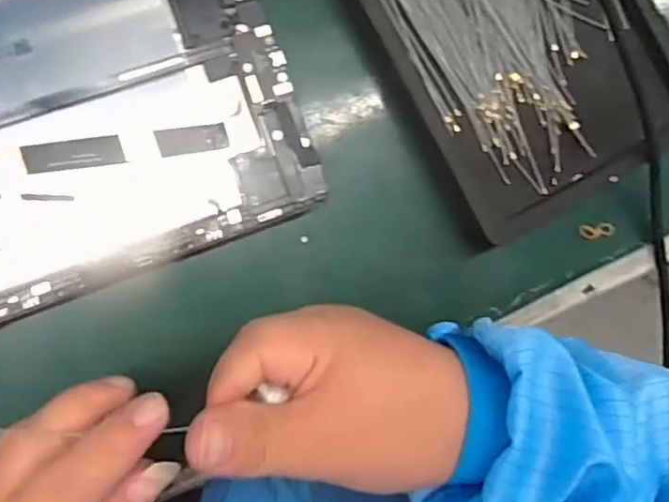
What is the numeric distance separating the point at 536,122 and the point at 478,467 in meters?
0.202

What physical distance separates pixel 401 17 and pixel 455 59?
0.038 m

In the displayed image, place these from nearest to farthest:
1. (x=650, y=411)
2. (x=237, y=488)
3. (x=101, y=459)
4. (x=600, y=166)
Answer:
(x=101, y=459)
(x=650, y=411)
(x=237, y=488)
(x=600, y=166)

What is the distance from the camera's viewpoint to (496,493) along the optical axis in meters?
0.221

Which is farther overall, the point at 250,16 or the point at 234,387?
the point at 250,16

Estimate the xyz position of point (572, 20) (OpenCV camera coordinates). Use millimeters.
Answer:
(135, -132, 358)

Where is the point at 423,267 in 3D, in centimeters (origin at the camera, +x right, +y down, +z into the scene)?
(4.7, 0.8, 34.7)

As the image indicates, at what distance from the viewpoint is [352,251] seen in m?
0.339

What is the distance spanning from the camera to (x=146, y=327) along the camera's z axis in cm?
32.4

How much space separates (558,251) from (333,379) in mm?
198

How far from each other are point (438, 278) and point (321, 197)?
0.280 feet

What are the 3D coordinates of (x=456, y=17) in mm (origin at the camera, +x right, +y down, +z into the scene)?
(67, -129, 340)

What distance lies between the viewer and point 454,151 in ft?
1.122

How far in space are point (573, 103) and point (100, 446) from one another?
0.295 m

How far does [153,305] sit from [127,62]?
0.125 meters

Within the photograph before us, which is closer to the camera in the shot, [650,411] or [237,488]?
[650,411]

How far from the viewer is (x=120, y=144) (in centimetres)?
28.7

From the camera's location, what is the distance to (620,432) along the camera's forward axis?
0.235 m

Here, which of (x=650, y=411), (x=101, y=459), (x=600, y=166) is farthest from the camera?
(x=600, y=166)

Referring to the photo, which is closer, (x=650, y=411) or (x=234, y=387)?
(x=234, y=387)

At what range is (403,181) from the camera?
1.111 feet

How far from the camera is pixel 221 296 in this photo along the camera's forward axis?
332 mm

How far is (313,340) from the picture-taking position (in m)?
0.226
